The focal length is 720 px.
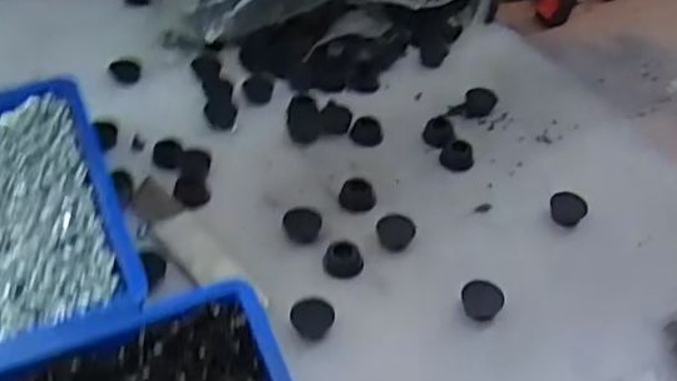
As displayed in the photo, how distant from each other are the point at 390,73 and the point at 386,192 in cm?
13.5

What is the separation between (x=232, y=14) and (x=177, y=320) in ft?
0.866

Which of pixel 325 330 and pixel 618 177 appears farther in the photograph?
pixel 618 177

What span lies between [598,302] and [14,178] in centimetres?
35.0

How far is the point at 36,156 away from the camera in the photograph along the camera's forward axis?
42.6cm

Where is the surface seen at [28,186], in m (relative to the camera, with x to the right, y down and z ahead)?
(-0.173, -0.003, 0.413)

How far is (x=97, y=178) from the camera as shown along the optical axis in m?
0.401

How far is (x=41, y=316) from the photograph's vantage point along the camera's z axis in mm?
352

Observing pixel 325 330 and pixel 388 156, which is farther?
pixel 388 156

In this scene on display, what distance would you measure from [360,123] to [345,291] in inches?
5.74

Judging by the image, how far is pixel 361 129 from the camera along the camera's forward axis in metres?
0.523

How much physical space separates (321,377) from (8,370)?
155 millimetres

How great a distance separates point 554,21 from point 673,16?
13.8cm

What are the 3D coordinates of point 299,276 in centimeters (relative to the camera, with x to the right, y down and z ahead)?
(-2.3, 5.1, 43.4)

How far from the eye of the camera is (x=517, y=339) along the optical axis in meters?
0.412

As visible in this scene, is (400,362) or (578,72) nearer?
(400,362)

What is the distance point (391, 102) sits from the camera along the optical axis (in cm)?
55.1

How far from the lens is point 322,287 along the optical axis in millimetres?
428

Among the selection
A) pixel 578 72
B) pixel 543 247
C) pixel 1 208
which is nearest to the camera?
pixel 1 208

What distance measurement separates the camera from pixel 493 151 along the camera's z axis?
519 millimetres

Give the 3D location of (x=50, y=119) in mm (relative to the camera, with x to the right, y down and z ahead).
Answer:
(-172, -43, 439)

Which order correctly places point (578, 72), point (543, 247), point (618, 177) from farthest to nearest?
point (578, 72) > point (618, 177) > point (543, 247)

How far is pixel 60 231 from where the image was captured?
0.390 meters
